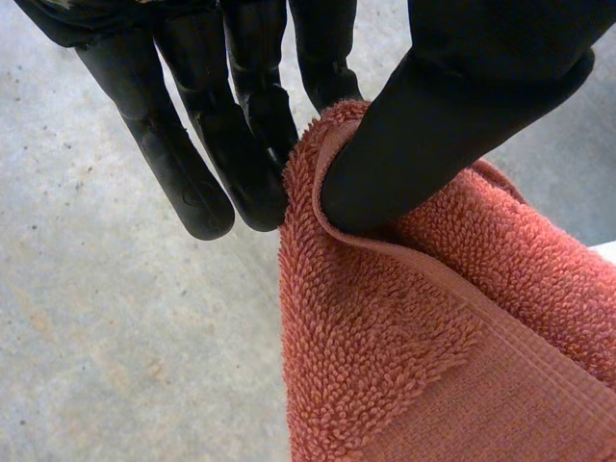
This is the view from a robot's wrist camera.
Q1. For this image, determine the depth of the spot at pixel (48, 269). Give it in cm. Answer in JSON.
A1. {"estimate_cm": 66.2}

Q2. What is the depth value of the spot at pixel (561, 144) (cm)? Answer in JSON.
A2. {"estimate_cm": 109.4}

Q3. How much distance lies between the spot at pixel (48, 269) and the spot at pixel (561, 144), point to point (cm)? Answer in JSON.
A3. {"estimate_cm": 131.4}

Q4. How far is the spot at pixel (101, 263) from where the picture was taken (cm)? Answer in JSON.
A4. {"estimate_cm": 68.7}

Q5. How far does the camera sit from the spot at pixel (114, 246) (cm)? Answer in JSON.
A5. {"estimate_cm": 70.1}

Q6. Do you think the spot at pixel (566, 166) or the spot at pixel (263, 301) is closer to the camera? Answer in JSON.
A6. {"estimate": "spot at pixel (263, 301)"}

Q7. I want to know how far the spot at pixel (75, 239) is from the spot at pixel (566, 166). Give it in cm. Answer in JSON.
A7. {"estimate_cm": 124.5}

